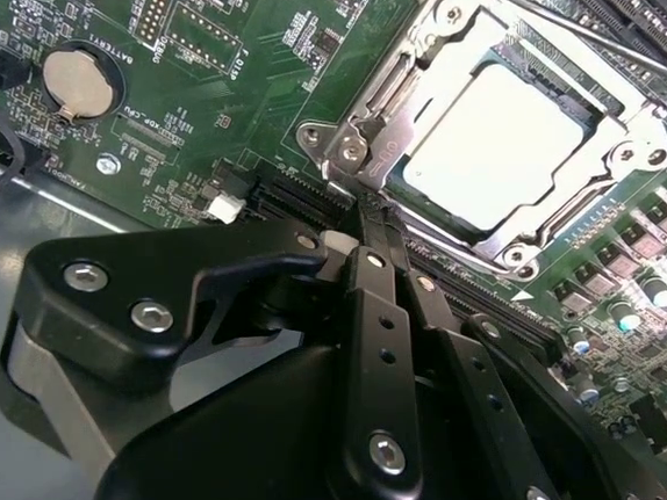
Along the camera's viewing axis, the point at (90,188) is 161 mm out.
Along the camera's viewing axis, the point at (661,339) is 188 mm out.
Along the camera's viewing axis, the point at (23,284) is 68 mm out.
